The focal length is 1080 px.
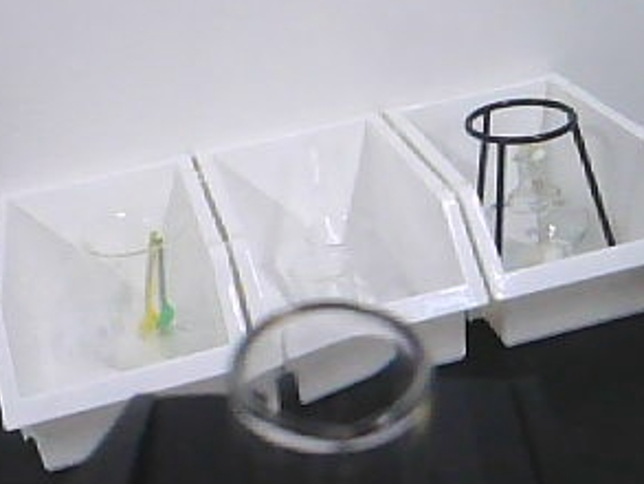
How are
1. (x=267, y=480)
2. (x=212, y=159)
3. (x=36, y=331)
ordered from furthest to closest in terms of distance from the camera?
1. (x=212, y=159)
2. (x=36, y=331)
3. (x=267, y=480)

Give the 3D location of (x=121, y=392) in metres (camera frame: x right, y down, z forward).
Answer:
(-0.119, 0.090, 0.657)

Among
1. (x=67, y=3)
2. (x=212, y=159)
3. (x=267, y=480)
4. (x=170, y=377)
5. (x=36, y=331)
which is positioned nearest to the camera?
(x=267, y=480)

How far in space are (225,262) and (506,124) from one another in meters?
0.26

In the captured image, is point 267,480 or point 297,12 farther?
point 297,12

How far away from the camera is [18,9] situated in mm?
775

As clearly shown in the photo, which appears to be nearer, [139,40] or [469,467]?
[469,467]

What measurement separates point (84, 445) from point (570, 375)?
313 mm

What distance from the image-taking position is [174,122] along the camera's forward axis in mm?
839

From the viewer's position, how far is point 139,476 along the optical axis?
99 millimetres

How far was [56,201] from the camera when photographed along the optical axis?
0.83 metres

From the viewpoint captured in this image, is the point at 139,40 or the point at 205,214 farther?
the point at 139,40

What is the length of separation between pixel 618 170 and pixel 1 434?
18.52 inches

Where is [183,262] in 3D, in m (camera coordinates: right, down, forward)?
(-0.094, 0.014, 0.741)

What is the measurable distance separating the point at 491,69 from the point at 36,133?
36.7cm

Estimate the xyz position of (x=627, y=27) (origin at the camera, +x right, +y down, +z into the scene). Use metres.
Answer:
(0.257, -0.180, 0.903)

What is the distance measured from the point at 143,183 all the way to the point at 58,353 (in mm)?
147

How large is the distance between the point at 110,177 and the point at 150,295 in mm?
112

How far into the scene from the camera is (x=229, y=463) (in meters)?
0.10

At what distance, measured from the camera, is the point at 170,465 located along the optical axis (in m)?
0.10

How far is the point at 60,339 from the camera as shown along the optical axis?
794 mm

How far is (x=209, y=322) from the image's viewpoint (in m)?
0.72

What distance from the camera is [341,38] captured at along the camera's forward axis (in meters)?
0.84
